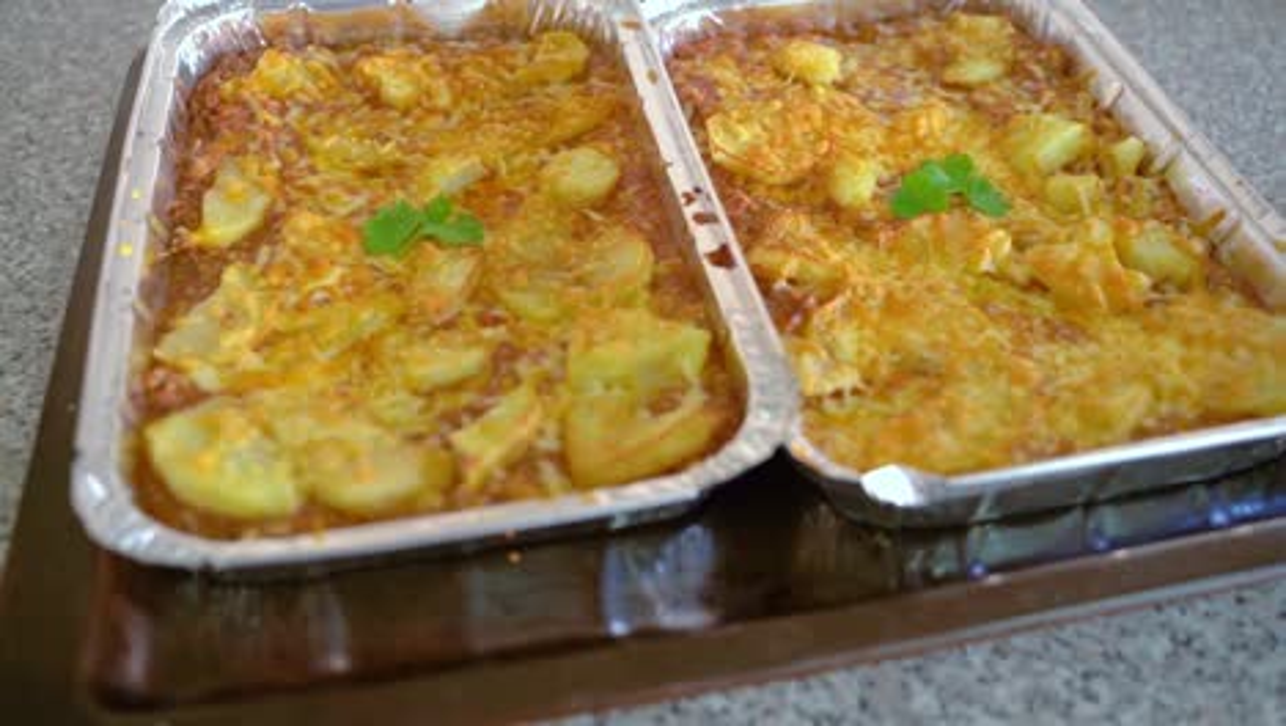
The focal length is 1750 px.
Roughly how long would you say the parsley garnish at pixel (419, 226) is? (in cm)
4.0
